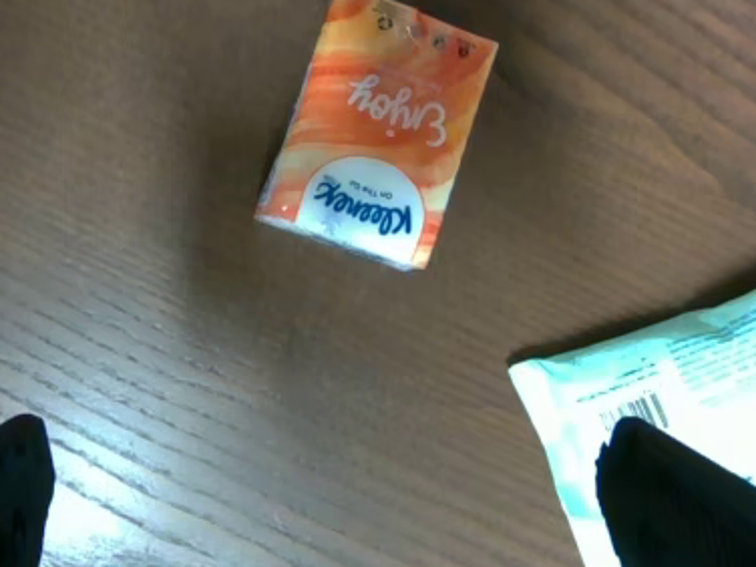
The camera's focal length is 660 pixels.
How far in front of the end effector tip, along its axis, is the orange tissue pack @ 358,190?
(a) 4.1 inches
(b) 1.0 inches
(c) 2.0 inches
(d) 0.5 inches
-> a
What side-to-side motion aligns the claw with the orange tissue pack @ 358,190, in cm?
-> right by 1.2 centimeters
